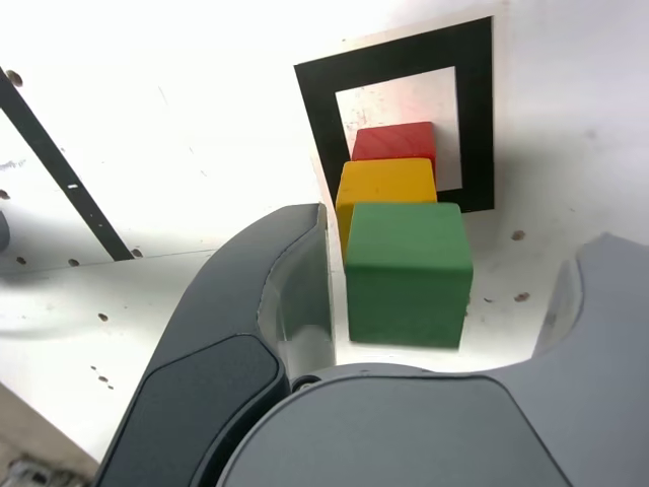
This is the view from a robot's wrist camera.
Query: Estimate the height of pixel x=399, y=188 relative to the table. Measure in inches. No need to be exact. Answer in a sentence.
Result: It's 3 inches up.
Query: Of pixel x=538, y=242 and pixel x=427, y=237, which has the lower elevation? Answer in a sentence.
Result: Pixel x=538, y=242 is lower.
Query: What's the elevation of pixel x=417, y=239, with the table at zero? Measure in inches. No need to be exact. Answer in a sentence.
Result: It's 5 inches up.
